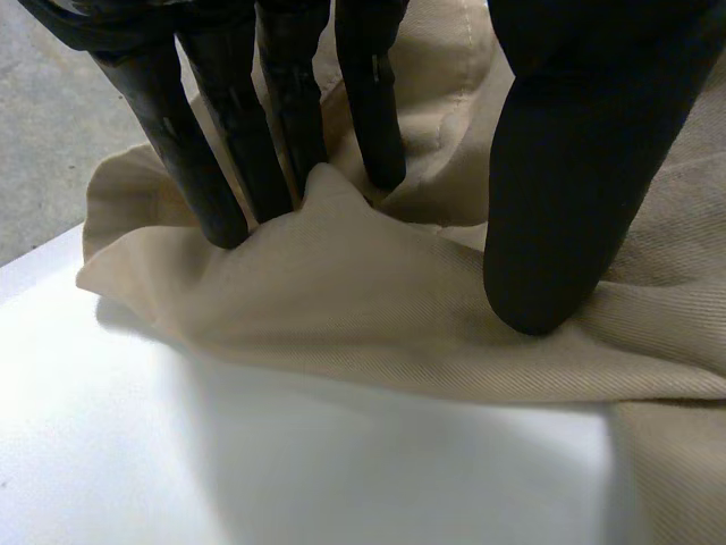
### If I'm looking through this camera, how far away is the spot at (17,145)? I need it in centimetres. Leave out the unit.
41

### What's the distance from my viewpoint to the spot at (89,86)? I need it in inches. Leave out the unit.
17

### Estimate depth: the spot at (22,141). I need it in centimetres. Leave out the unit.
41

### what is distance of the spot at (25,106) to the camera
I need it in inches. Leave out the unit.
16

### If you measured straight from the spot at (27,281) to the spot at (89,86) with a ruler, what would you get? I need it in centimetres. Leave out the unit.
22

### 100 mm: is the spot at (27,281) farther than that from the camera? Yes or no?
Yes

